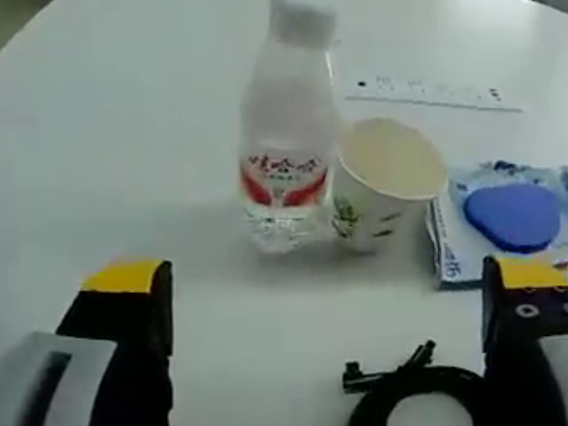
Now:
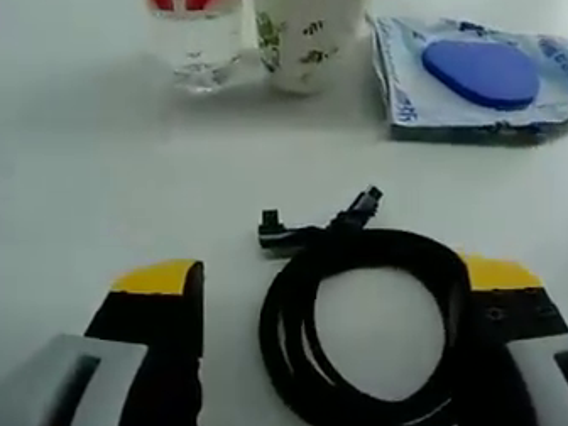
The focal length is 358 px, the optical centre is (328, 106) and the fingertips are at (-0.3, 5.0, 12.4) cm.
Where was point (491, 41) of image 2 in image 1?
[521, 180]
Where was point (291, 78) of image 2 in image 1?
[360, 242]
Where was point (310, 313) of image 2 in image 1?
out of view
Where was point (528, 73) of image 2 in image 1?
[551, 211]
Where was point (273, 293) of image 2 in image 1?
[354, 418]
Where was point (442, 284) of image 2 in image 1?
[476, 404]
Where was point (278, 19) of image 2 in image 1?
[359, 208]
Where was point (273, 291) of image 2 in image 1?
[354, 417]
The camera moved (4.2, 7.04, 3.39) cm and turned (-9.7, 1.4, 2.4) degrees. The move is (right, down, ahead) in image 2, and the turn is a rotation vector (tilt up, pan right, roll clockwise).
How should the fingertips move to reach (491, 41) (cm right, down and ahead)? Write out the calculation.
Same point in image 1: (521, 180)
Lens distortion: too large to triangulate
Depth ≈ 29.6 cm
Right of the camera ≈ 14.7 cm
Down from the camera ≈ -5.9 cm
Offset = (right, down, depth) − fingertips = (14.7, -5.9, 29.6) − (-0.3, 5.0, 12.4) = (15.0, -10.9, 17.2) cm
Between the fingers? no
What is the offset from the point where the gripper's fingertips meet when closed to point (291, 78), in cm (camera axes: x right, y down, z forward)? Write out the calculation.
Same point in image 1: (360, 242)
Lens distortion: too large to triangulate
Depth ≈ 21.5 cm
Right of the camera = (x − centre x) × depth ÷ focal length = (291 − 328) × 21.5 ÷ 358 = -2.2 cm
Down from the camera = (y − centre y) × depth ÷ focal length = (78 − 106) × 21.5 ÷ 358 = -1.7 cm
Offset = (right, down, depth) − fingertips = (-2.2, -1.7, 21.5) − (-0.3, 5.0, 12.4) = (-1.9, -6.7, 9.1) cm
Between the fingers? no
